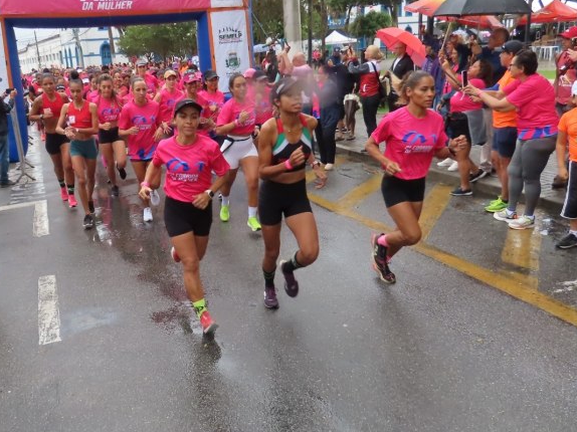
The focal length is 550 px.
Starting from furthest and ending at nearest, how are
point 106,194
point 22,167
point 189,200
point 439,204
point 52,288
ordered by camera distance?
point 22,167 > point 106,194 > point 439,204 > point 52,288 > point 189,200

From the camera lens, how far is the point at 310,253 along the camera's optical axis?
4.21m

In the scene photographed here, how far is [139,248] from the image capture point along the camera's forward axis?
637cm

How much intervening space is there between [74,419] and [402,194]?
295cm

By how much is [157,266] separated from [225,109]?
209 cm

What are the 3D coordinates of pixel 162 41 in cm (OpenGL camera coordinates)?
(-980, 1355, -4247)

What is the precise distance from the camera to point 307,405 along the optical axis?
3.24 metres

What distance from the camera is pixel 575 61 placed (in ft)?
19.9

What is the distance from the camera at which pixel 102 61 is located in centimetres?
7849

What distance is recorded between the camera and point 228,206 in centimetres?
747

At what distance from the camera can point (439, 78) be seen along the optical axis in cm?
1000

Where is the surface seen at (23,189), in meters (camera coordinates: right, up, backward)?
(-4.88, 0.49, -10.11)

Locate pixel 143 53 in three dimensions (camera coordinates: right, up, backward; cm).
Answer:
(-1410, 1577, -5312)

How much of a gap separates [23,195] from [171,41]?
117 feet

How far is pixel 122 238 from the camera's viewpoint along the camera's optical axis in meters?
6.78

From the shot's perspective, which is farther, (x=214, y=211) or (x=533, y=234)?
(x=214, y=211)

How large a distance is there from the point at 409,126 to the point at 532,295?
68.2 inches

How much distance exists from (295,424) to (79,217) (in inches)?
225

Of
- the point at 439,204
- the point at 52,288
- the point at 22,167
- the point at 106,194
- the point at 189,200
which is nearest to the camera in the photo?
the point at 189,200

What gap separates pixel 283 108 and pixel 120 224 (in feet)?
13.4

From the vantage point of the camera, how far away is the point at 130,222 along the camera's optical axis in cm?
747

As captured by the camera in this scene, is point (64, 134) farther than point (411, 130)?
Yes

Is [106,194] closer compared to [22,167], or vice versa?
[106,194]
